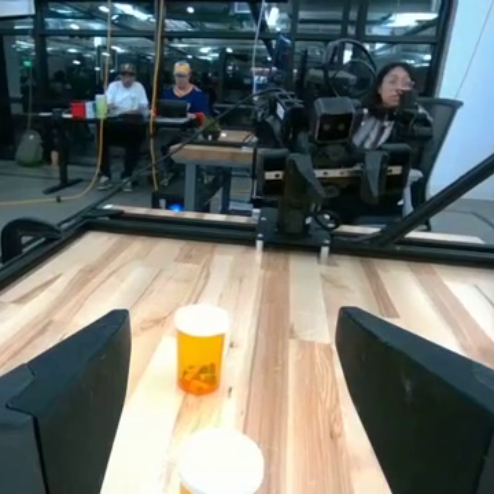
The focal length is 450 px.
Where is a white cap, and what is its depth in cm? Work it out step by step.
Location: (220, 461)
Edges: (177, 461), (262, 461)
Size in the image = 262 − 177 = 85 px
Actual size ≈ 4.4 cm
Distance = focal length × actual size / size in the image = 450 × 4.4 / 85 = 23.3 cm
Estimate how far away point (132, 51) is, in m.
4.021
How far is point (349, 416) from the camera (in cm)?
37.0
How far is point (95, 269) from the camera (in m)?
0.638
